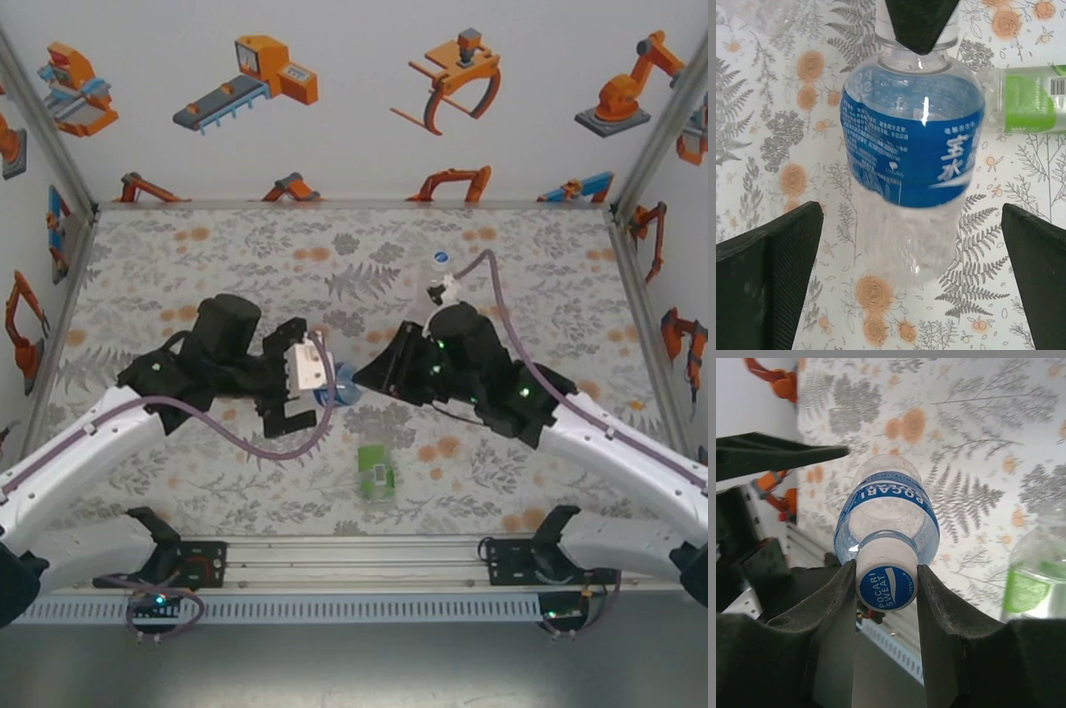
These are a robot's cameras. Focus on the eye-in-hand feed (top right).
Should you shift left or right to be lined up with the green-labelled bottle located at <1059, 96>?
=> right
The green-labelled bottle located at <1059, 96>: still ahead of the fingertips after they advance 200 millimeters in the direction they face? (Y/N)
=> N
